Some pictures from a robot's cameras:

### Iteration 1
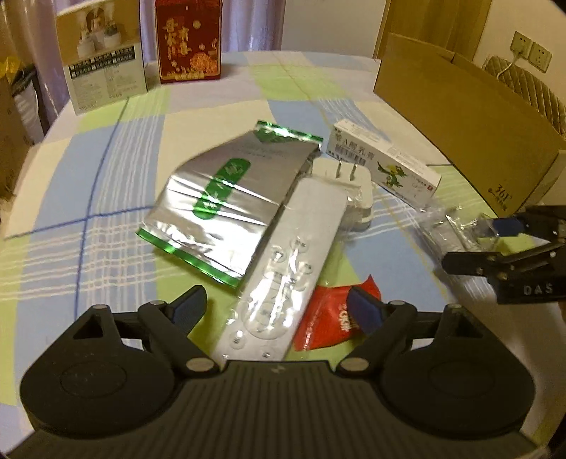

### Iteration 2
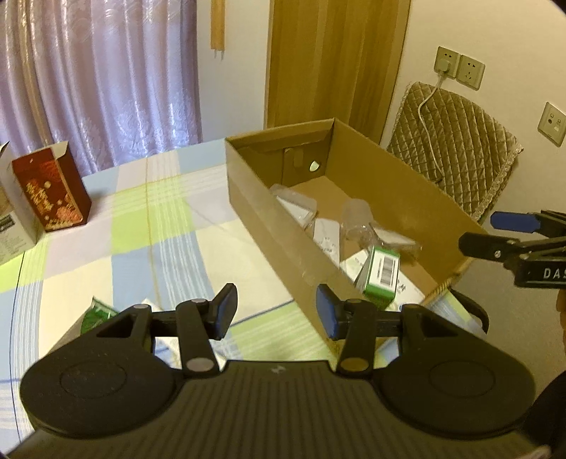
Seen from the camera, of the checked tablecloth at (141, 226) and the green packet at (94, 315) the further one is the checked tablecloth.
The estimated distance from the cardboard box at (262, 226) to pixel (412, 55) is 803 millimeters.
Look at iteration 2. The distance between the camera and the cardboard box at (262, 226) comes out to 340 millimeters.
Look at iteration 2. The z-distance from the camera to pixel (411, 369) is 53 millimeters.
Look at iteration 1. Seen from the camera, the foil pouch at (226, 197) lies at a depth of 180 millimeters.
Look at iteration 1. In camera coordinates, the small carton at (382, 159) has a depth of 241 millimeters.
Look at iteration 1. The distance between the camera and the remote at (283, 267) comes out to 161 millimeters.
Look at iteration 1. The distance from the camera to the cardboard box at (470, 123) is 260 millimeters.
